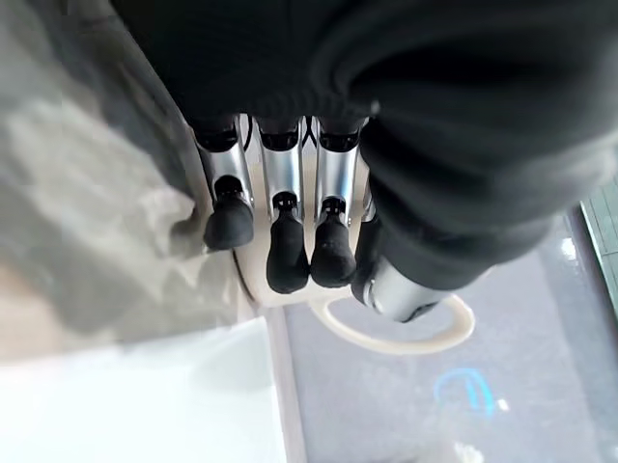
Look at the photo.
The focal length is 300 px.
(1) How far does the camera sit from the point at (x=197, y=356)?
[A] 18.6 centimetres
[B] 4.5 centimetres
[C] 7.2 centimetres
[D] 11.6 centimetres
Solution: D
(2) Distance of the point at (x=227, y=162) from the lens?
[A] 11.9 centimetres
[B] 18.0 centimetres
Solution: A
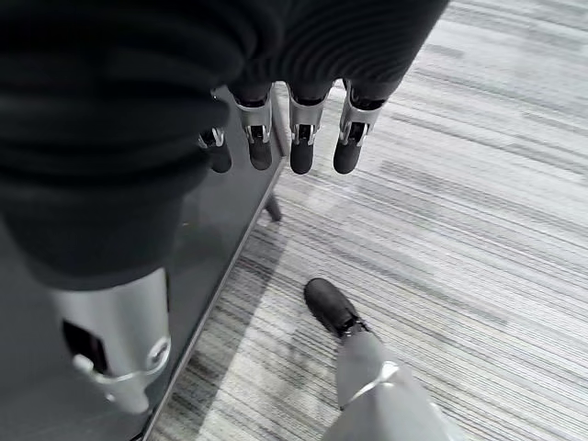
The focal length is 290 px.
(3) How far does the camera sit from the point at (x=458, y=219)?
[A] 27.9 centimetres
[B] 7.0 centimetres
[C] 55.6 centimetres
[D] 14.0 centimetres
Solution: C
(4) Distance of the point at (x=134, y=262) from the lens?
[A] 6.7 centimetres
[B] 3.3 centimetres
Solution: A
